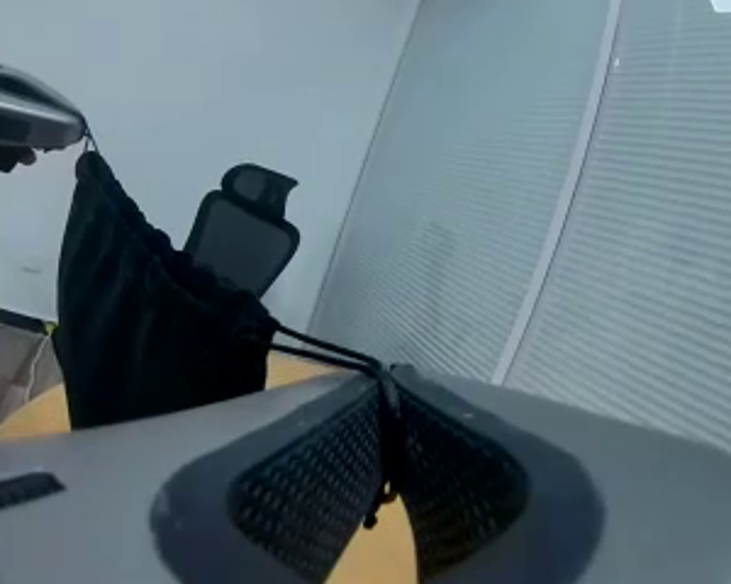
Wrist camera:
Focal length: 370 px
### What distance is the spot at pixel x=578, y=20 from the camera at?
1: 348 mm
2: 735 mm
2

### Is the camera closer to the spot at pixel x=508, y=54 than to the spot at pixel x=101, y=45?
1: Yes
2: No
1

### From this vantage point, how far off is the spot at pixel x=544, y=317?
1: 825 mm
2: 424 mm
1

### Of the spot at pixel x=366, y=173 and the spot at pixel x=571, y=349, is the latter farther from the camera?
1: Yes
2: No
2

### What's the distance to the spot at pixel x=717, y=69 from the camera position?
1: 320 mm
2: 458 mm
2

